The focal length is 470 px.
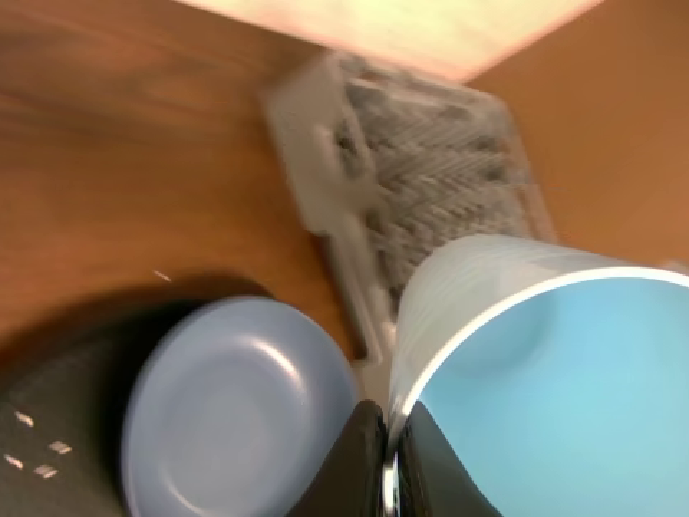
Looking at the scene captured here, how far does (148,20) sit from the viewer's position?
447 millimetres

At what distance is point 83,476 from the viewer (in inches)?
12.15

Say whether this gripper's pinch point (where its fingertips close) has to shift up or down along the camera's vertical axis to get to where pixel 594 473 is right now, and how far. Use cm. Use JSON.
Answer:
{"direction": "down", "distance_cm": 1.9}

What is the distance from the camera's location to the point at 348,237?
48.8cm

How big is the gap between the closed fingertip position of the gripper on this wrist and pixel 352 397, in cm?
34.0

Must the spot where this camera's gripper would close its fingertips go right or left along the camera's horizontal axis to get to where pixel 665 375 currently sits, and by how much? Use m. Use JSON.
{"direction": "right", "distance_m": 0.066}

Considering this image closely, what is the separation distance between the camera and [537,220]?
823 millimetres

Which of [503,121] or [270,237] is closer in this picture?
[270,237]

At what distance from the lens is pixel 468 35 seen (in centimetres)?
73.8

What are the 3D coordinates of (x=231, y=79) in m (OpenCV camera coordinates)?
(-0.116, -0.187, 0.501)

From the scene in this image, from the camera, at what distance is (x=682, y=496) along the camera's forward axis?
0.09m

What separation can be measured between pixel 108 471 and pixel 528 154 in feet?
2.66

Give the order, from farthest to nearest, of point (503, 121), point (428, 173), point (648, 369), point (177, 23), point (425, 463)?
point (503, 121), point (428, 173), point (177, 23), point (648, 369), point (425, 463)

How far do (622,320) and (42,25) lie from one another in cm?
44.5

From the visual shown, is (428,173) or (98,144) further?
(428,173)

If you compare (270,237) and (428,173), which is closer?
(270,237)

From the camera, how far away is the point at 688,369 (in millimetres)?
94

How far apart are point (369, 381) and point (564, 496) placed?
395 mm

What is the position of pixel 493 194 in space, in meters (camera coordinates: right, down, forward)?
(0.256, -0.110, 0.778)

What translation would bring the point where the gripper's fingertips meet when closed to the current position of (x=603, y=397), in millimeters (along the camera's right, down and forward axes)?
(59, 2, 21)

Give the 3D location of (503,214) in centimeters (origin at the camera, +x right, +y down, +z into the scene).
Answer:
(27.9, -7.7, 79.4)

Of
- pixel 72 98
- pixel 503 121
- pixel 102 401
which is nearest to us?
pixel 102 401

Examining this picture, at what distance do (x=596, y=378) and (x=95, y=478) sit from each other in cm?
31.7

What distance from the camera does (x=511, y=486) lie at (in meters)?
0.12

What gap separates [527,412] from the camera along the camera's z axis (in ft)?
0.43

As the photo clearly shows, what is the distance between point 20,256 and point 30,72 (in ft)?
0.46

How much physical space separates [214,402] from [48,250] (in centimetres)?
16.1
